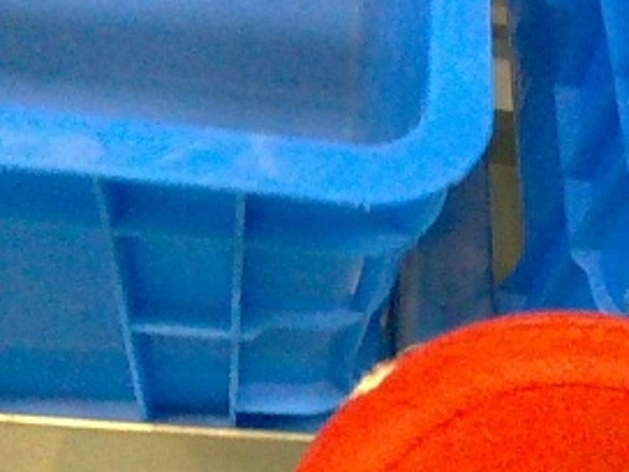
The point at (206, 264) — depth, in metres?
0.219 metres
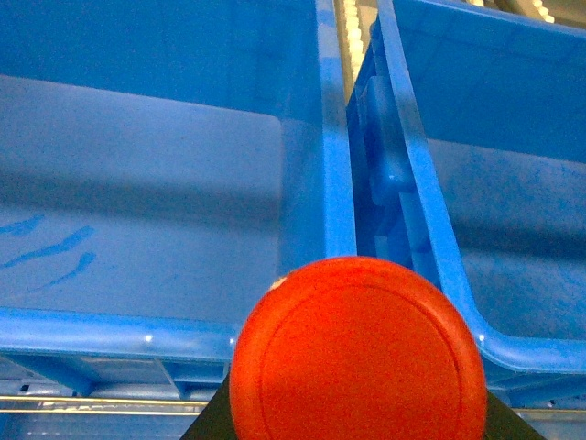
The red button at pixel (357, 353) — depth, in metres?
0.062 metres
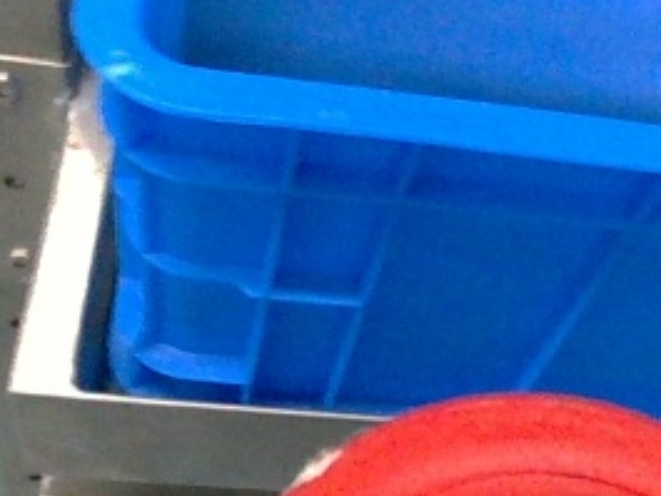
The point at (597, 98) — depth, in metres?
0.488 metres
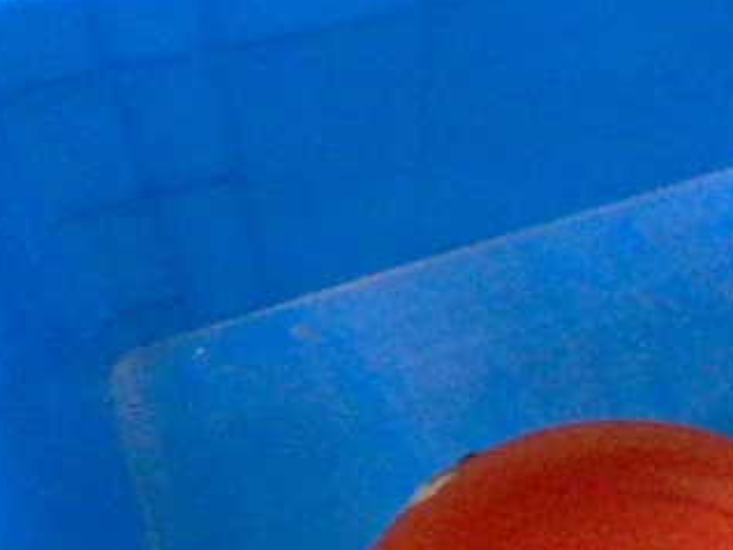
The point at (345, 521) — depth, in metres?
0.316 metres
